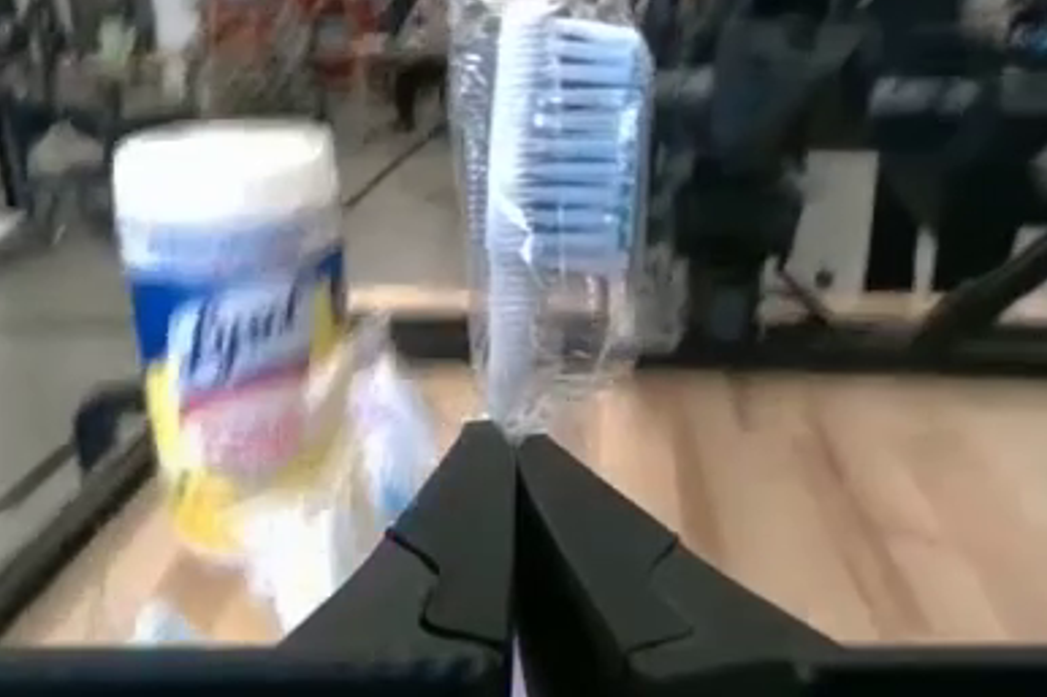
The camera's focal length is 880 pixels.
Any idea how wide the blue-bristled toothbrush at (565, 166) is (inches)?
0.6 in

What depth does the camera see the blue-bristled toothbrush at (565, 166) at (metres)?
0.089 m

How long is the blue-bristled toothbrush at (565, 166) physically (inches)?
1.5 in

